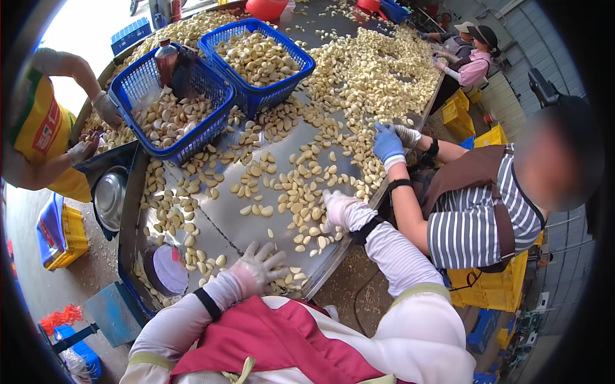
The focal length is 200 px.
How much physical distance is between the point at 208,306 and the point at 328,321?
0.224 m

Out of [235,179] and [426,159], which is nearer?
[235,179]

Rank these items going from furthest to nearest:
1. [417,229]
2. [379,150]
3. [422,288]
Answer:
[379,150] > [417,229] > [422,288]

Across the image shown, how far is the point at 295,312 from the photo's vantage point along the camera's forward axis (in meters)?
0.219

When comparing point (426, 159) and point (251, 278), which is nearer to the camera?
point (251, 278)

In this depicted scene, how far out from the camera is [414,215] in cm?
39.2

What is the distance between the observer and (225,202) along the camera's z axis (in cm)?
47.7

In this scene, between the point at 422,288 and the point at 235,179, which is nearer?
the point at 422,288

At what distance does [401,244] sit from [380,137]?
324 mm

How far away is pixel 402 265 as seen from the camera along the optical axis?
0.987 ft

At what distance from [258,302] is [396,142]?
0.519m

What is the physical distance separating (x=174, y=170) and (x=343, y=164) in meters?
0.511

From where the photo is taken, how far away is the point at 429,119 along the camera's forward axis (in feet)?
7.232

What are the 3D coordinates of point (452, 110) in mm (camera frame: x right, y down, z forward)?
(2297, -1207, 2135)

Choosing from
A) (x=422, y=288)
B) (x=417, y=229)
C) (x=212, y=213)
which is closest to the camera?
(x=422, y=288)

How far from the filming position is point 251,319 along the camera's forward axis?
0.803 feet

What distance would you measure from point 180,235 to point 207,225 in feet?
0.276

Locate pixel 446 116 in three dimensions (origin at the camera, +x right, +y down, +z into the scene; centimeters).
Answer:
(223.2, -113.1, 225.5)

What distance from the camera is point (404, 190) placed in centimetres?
43.3

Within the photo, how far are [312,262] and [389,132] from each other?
43.3 centimetres

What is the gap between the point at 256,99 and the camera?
462mm

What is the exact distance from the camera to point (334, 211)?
43.0cm

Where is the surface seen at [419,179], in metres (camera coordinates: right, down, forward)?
(0.353, -0.033, 0.512)
